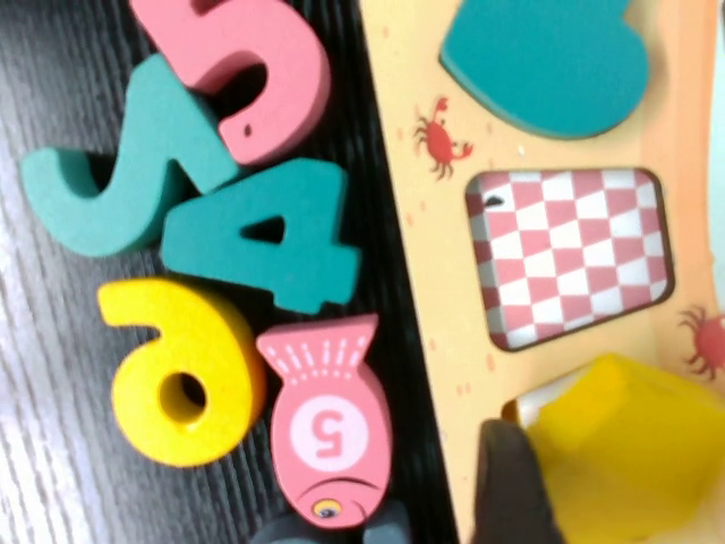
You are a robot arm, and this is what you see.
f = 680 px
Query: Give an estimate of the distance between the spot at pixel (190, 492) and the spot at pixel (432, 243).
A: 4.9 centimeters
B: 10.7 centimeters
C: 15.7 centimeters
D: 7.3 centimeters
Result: D: 7.3 centimeters
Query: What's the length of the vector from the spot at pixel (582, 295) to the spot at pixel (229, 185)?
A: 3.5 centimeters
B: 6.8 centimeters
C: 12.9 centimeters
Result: B: 6.8 centimeters
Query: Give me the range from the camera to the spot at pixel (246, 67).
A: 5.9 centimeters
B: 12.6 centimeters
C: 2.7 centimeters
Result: B: 12.6 centimeters
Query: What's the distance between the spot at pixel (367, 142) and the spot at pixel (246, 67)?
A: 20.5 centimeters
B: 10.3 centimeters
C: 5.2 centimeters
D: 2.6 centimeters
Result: D: 2.6 centimeters
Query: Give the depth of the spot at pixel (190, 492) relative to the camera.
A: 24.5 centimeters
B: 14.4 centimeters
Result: B: 14.4 centimeters
